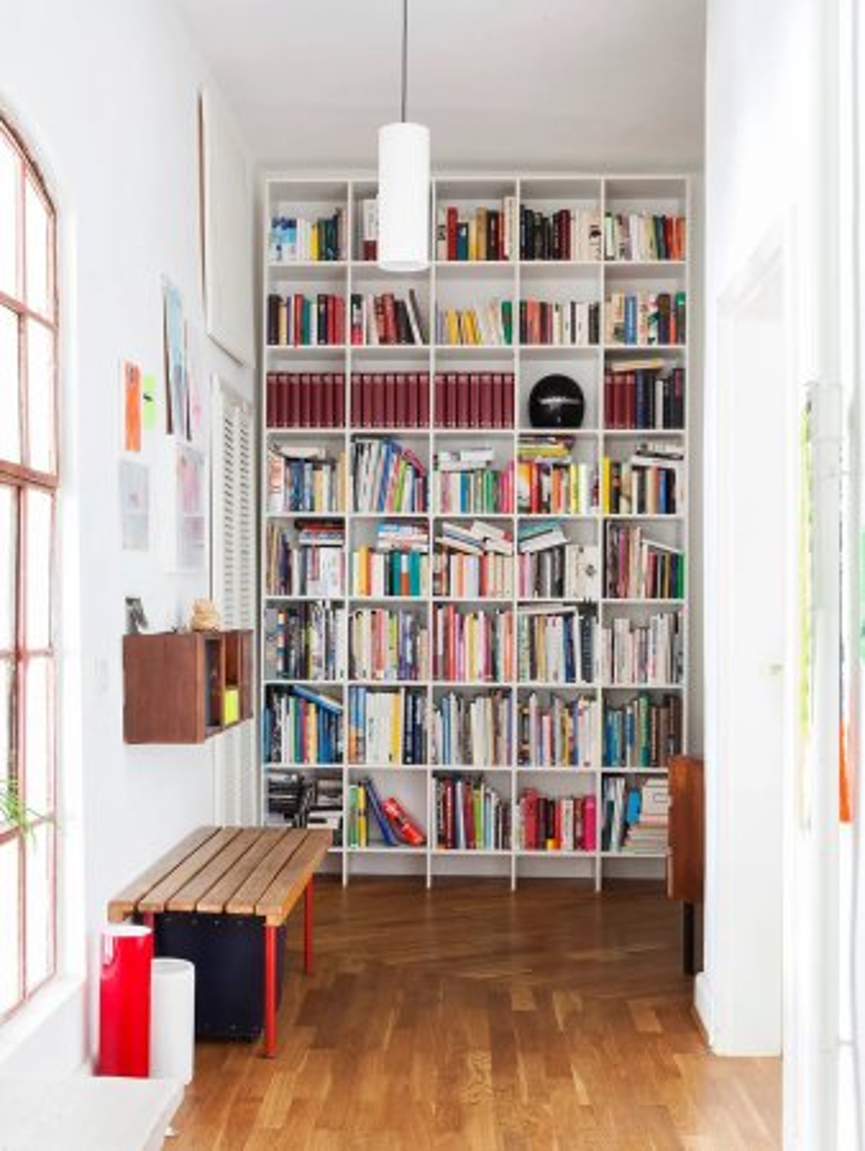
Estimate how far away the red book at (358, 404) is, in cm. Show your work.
Opposite edges: (357, 373), (357, 427)
Actual size ≈ 25.5 cm
Size in the image = 427 − 373 = 54 px
Focal length ≈ 1490 px
Depth = focal length × actual size ÷ size in the image = 1490 × 25.5 ÷ 54 = 703.6 cm
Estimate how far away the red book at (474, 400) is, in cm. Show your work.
Opposite edges: (473, 373), (473, 427)
Actual size ≈ 25.4 cm
Size in the image = 427 − 373 = 54 px
Depth = focal length × actual size ÷ size in the image = 1490 × 25.4 ÷ 54 = 700.9 cm
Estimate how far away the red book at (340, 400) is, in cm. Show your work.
Opposite edges: (339, 373), (339, 428)
Actual size ≈ 25.6 cm
Size in the image = 428 − 373 = 55 px
Depth = focal length × actual size ÷ size in the image = 1490 × 25.6 ÷ 55 = 693.5 cm
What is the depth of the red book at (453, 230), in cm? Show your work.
Opposite edges: (452, 207), (452, 260)
Actual size ≈ 25.1 cm
Size in the image = 260 − 207 = 53 px
Depth = focal length × actual size ÷ size in the image = 1490 × 25.1 ÷ 53 = 705.6 cm
